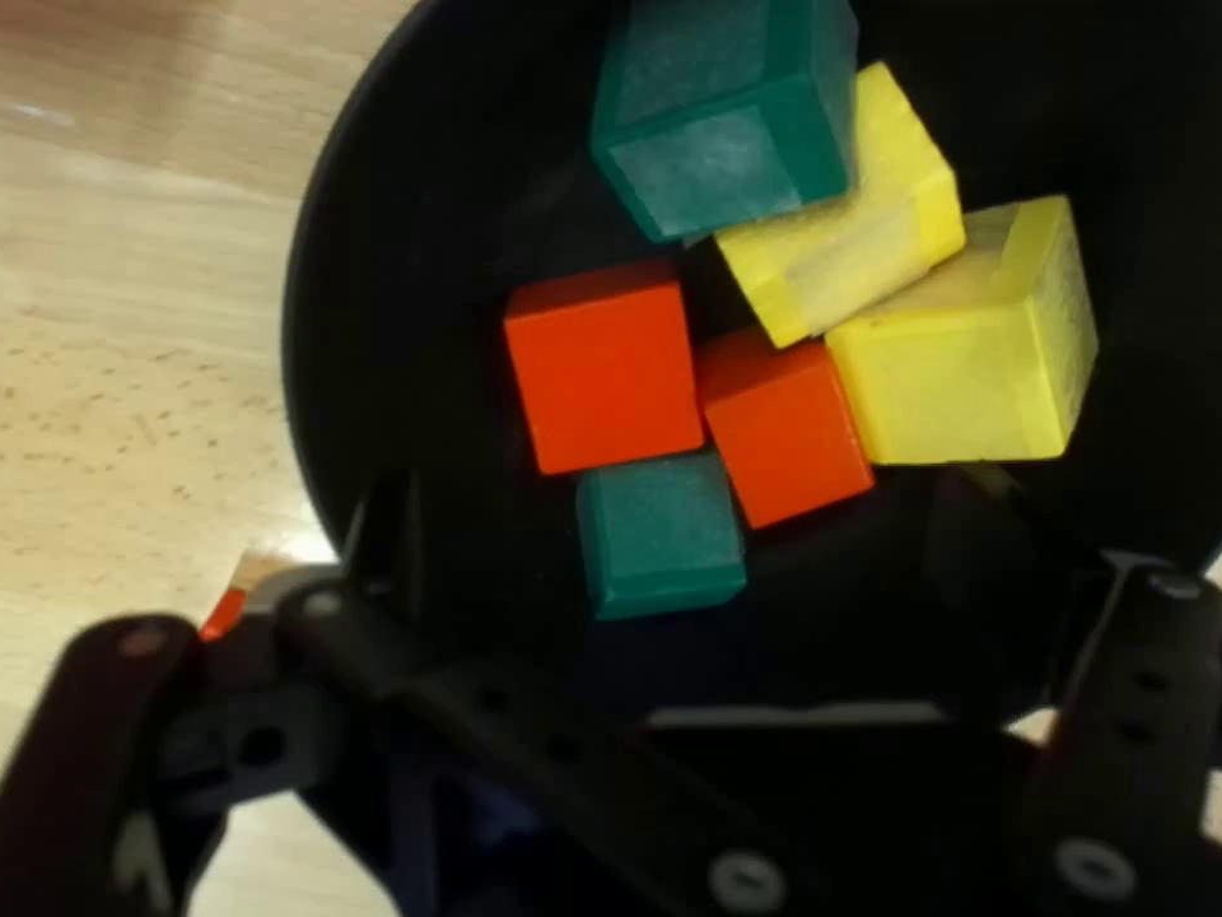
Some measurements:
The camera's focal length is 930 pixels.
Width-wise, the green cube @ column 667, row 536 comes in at 4 cm.
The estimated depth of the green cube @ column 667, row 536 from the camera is 21 cm.
